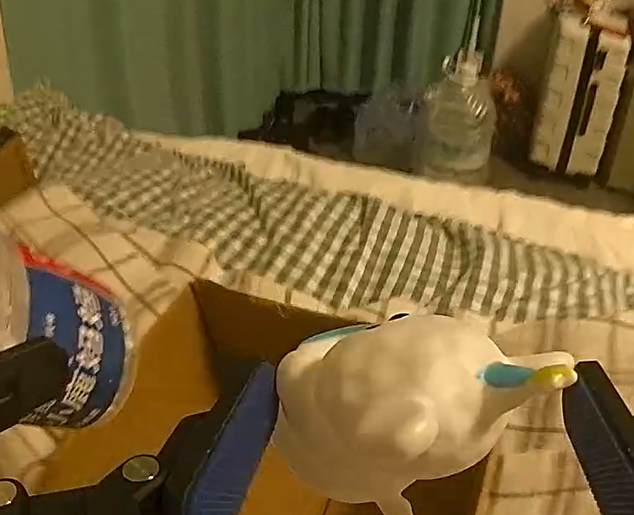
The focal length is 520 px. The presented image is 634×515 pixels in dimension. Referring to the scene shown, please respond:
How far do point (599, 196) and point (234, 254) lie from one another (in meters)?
1.71

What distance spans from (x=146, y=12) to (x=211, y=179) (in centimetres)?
91.4

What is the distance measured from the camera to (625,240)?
0.61 meters

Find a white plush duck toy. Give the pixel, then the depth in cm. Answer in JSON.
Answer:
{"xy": [397, 414], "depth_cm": 9.9}

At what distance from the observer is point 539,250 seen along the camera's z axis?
51.8 cm

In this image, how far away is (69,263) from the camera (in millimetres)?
434

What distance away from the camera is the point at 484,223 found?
2.143ft

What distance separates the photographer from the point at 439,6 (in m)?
2.03

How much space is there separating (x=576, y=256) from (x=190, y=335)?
0.40 metres

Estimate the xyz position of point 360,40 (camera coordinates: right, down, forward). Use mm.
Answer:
(175, -991, 2240)

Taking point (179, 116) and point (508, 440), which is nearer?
point (508, 440)

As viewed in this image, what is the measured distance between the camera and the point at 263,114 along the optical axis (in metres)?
2.19

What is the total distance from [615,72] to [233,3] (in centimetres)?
137.5

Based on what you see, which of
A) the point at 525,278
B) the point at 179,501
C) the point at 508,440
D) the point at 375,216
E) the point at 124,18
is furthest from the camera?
the point at 124,18

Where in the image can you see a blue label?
(82, 348)

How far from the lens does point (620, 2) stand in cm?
157.1

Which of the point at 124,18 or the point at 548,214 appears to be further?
the point at 124,18

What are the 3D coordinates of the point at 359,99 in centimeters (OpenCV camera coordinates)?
(17.8, -72.0, 229.2)

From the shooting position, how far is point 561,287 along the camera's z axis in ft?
1.44
